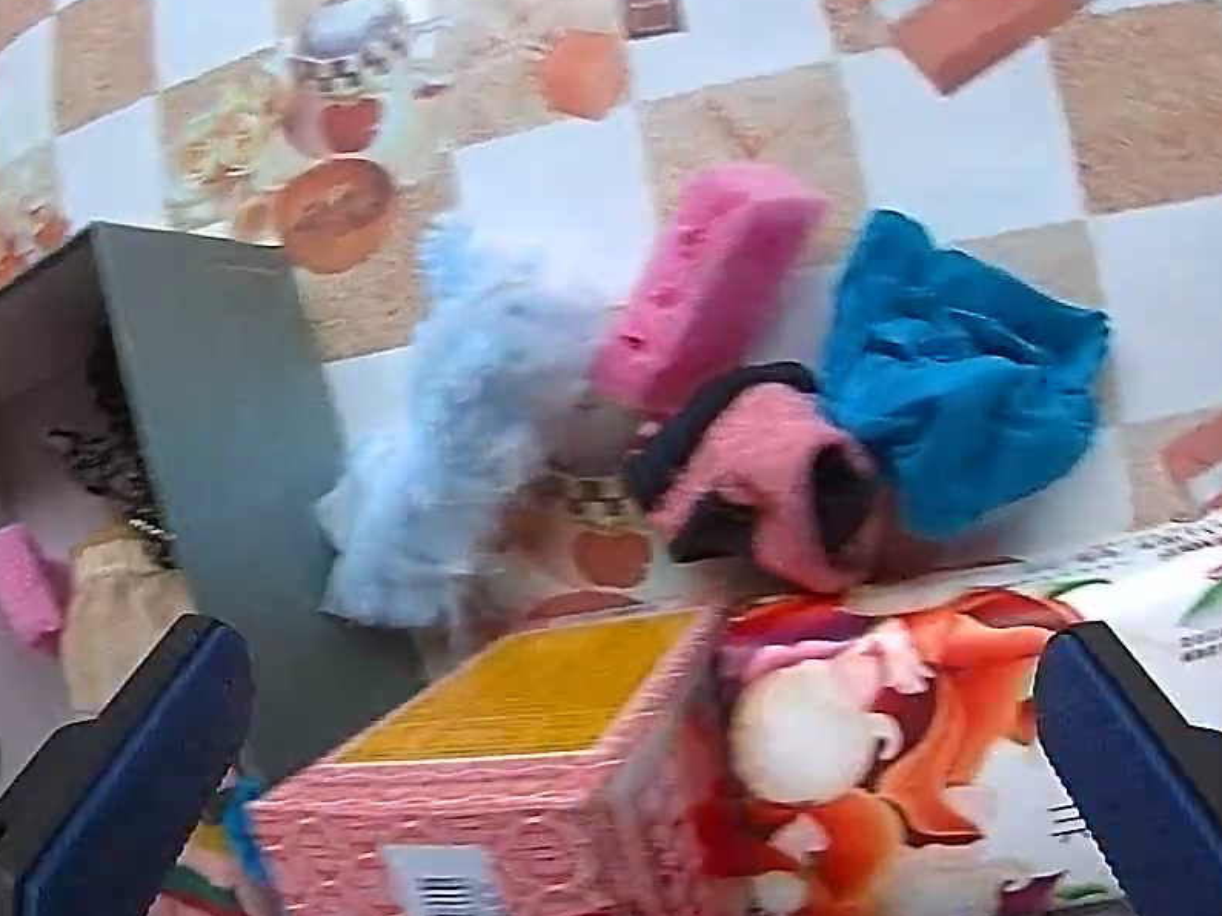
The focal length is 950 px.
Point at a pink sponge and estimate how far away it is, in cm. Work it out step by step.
Position in the image: (713, 285)
Endpoints: (643, 420), (773, 167)
Span in pixels = sqrt((773 - 643)**2 + (420 - 167)**2) = 284 px
True span ~ 7.6 cm
Depth = focal length * true span / span in pixels = 950 * 7.6 / 284 = 25.4 cm
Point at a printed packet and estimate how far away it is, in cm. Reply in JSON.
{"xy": [936, 776], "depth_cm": 20.8}
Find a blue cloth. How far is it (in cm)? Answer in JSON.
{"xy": [952, 377], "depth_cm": 20.9}
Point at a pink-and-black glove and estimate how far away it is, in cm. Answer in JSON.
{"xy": [767, 477], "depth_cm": 22.7}
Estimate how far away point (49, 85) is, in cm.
36.5
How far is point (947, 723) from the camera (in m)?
0.208
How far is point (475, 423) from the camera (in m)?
0.252
